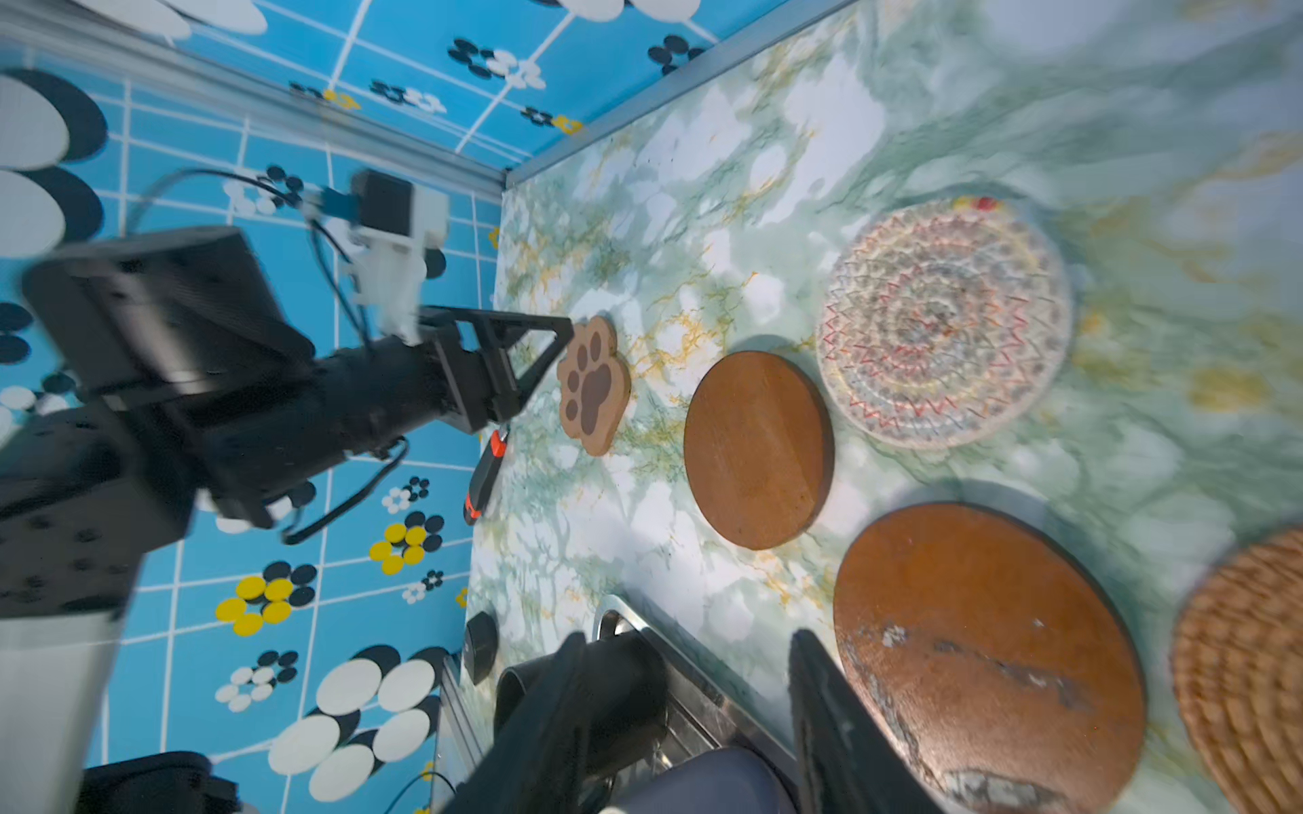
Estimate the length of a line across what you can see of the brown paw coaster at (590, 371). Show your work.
Physical size ≈ 11.9 cm
Edges: (590, 320), (599, 455)
Size in the image = √((599 − 590)² + (455 − 320)²) = 135 px
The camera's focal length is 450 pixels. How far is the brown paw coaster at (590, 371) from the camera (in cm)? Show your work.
Depth = focal length × physical size / size in the image = 450 × 11.9 / 135 = 39.7 cm
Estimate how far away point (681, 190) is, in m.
0.34
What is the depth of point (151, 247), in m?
0.19
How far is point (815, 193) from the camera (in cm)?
25.6
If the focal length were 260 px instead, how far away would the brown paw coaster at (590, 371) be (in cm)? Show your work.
Depth = focal length × physical size / size in the image = 260 × 11.9 / 135 = 22.9 cm
